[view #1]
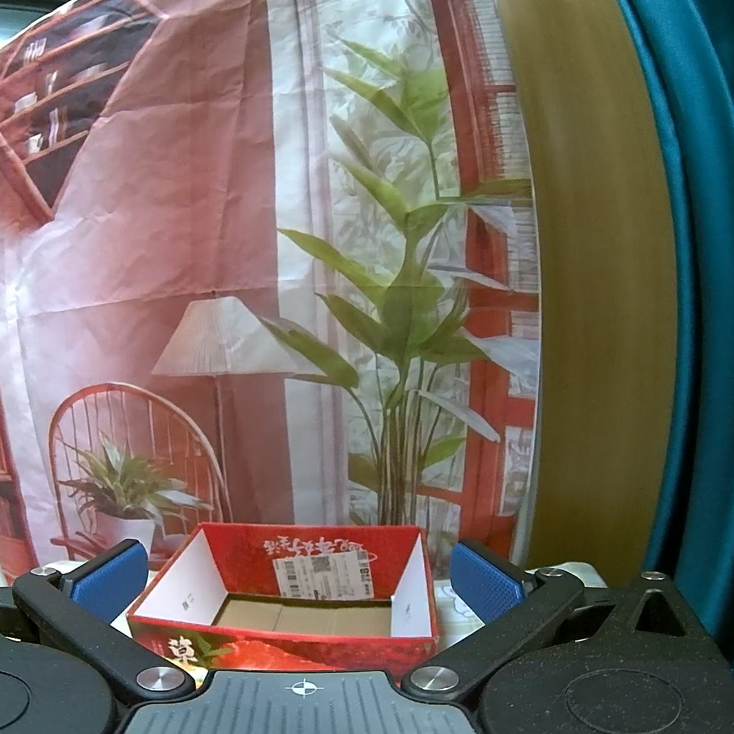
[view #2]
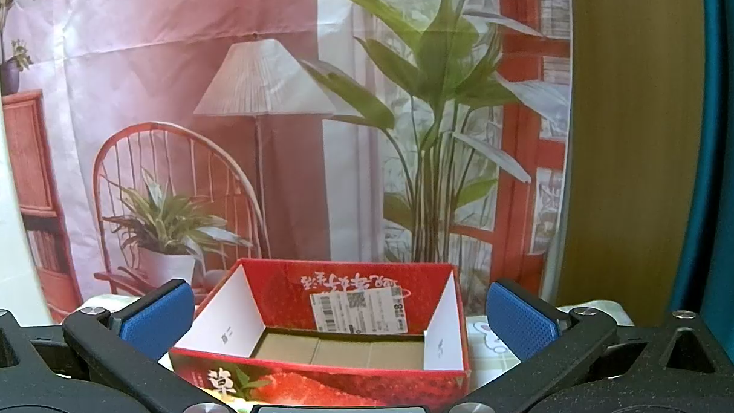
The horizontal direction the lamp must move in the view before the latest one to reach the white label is right.
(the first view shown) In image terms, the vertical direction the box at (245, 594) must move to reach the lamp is up.
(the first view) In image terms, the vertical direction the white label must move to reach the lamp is up.
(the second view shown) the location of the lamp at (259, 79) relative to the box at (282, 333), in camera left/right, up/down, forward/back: 4.3 cm to the left, 39.1 cm up and 5.5 cm forward
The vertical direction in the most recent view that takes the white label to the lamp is up.
